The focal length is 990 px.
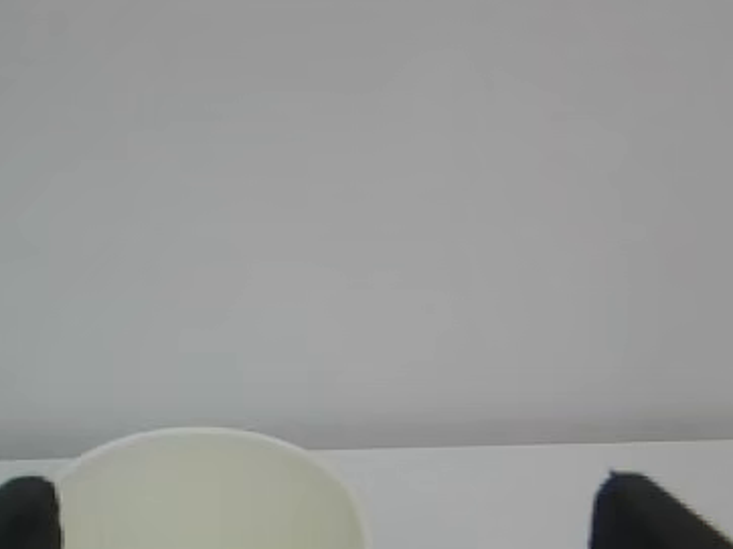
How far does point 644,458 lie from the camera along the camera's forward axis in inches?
19.15

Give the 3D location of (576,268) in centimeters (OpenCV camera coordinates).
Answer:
(9.8, -0.3, 47.5)

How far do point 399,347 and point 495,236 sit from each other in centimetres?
7.1

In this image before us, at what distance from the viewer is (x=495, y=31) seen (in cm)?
41.5

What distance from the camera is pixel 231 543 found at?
11.24 inches

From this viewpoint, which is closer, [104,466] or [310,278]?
[104,466]

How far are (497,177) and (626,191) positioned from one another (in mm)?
62

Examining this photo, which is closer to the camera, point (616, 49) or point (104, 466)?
point (104, 466)

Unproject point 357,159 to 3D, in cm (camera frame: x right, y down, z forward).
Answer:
(-0.4, -5.0, 43.1)

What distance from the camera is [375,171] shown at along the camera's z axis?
17.14 inches

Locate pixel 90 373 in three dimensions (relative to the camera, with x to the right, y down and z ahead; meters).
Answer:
(-0.129, 0.046, 0.459)

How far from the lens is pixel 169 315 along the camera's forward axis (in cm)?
45.2

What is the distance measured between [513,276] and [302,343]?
10.4cm

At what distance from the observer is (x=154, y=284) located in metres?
0.443

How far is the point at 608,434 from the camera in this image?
1.723ft

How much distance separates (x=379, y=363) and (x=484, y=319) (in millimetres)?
55

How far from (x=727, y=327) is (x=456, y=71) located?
0.198 meters

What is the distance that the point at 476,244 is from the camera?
1.511 ft

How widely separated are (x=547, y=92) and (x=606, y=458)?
0.585 feet

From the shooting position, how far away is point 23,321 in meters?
0.441
